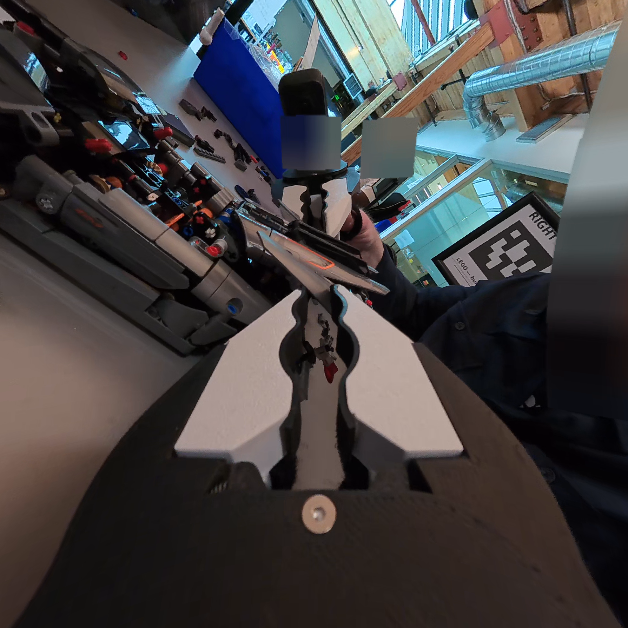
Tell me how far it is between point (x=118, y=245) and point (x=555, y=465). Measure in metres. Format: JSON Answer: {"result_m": 0.388}
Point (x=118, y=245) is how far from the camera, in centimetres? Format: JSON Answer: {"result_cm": 12.7}
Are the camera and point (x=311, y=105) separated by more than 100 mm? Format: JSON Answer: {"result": true}
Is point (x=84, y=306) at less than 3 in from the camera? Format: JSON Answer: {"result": false}
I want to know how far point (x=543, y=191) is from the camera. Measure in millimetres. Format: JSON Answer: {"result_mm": 3686}
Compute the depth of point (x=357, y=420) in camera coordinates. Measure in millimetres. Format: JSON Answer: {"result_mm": 69}
